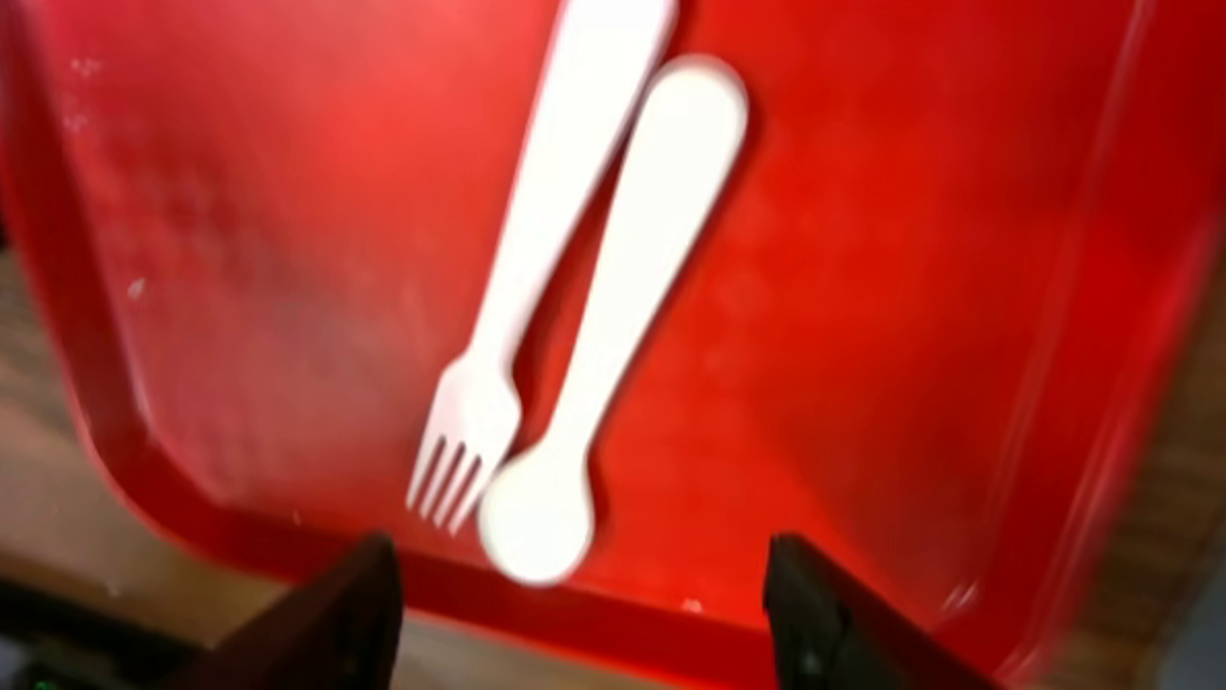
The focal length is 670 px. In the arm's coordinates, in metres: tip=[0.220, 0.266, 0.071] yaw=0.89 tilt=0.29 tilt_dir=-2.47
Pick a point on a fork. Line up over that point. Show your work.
Fork: at (538, 260)
Where the gripper would land: (677, 343)
Error right in the image ≈ -0.036 m
Error up in the image ≈ 0.020 m
Image right, in the arm's axes = (cos(yaw), sin(yaw)) = (cos(0.89), sin(0.89)) = (0.629, 0.777)
Image up, in the arm's axes = (-sin(yaw), cos(yaw)) = (-0.777, 0.629)
Move = error right × image right + error up × image up = -0.036 × (0.629, 0.777) + 0.020 × (-0.777, 0.629) = (-0.038, -0.015) m
Target = tip + move = (0.220, 0.266) + (-0.038, -0.015) = (0.182, 0.251) m
Length of the move = √((-0.038)² + (-0.015)²) = 0.041 m
Lined up before the move (within 0.02 m)? 0.041 ≥ 0.02, so no
